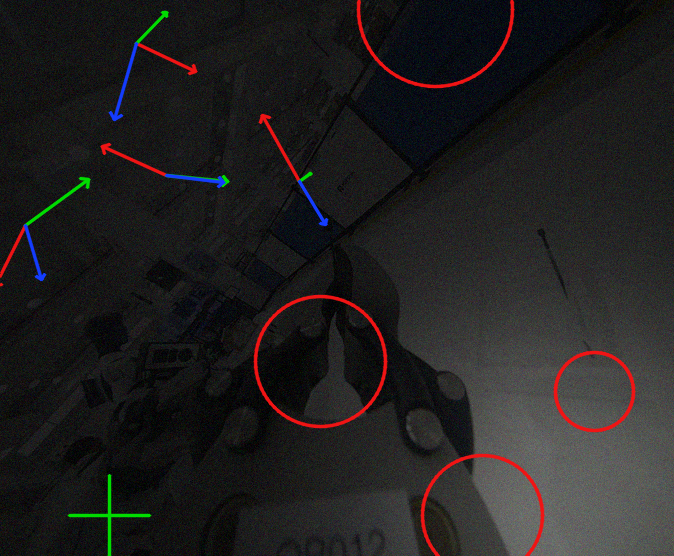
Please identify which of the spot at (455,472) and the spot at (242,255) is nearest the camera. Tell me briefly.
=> The closer one is the spot at (455,472).
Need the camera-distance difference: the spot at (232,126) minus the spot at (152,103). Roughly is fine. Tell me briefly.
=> Looks like 6 feet.
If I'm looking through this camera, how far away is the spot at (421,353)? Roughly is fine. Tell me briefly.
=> Depth: 1 foot.
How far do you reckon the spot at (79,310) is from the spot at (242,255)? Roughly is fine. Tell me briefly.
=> Around 12 feet, point to point.
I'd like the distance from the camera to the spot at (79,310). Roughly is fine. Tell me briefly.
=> Its depth is about 17 feet.
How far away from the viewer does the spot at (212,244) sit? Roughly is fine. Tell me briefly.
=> Roughly 21 feet.
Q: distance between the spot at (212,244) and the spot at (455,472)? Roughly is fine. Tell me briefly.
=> Close to 24 feet.
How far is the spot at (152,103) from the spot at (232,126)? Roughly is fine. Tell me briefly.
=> I get 6 feet.
